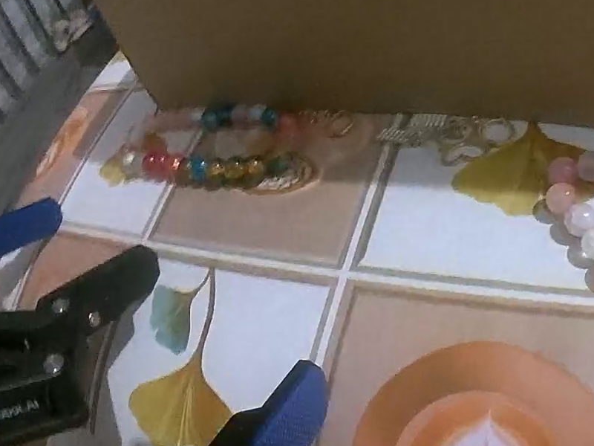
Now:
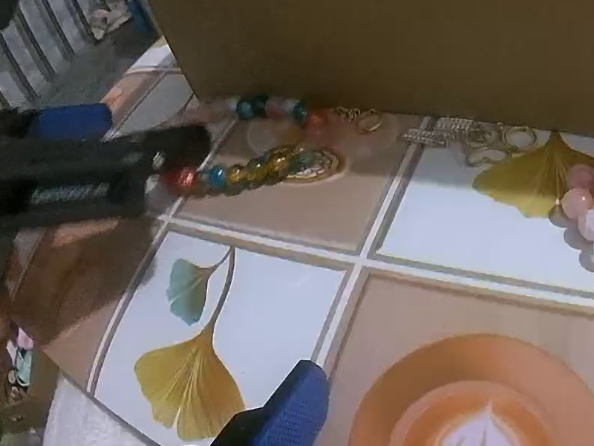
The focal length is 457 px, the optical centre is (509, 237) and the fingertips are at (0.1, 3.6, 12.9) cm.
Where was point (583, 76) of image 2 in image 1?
[561, 64]
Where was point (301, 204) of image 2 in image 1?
[276, 217]
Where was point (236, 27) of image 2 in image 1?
[194, 36]
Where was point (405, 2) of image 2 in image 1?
out of view
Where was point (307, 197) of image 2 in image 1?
[282, 209]
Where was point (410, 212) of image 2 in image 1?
[390, 218]
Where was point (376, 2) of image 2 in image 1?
out of view
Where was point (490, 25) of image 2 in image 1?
[461, 16]
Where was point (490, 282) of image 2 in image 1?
[478, 287]
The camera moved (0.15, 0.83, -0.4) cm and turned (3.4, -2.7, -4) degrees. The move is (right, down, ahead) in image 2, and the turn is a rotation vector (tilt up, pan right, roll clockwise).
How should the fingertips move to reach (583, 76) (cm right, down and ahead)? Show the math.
Same point in image 1: (561, 64)
Lens distortion: small
Corrected for the turn = (561, 64) rotated by (-3.4, 2.7, 4) degrees = (593, 98)
Shift in y = 98 − 76 = 22 px
Pixels from centre = 98 − 237 = -139 px
Depth = (focal length × move down − pixels from centre × move ahead) ÷ shift = (457 × 0.83 − (-139) × (-0.4)) ÷ 22 = (379.31 − 55.6) ÷ 22 = 323.71 ÷ 22 = 14.7 cm
Right of the camera ≈ 2.5 cm
Down from the camera ≈ -5.5 cm
Offset = (right, down, depth) − fingertips = (2.5, -5.5, 14.7) − (0.1, 3.6, 12.9) = (2.4, -9.1, 1.8) cm
Between the fingers? no
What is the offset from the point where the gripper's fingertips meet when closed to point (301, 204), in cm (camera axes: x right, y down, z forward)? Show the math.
Same point in image 1: (276, 217)
Lens distortion: noticeable, but triangulation still works here
Corrected for the turn = (276, 217) rotated by (-3.4, 2.7, 4) degrees = (304, 229)
Shift in y = 229 − 204 = 25 px
Pixels from centre = 229 − 237 = -8 px
Depth = (focal length × move down − pixels from centre × move ahead) ÷ shift = (457 × 0.83 − (-8) × (-0.4)) ÷ 25 = (379.31 − 3.2) ÷ 25 = 376.11 ÷ 25 = 15.0 cm
Right of the camera ≈ -7.4 cm
Down from the camera ≈ -1.2 cm
Offset = (right, down, depth) − fingertips = (-7.4, -1.2, 15.0) − (0.1, 3.6, 12.9) = (-7.5, -4.8, 2.1) cm
Between the fingers? no
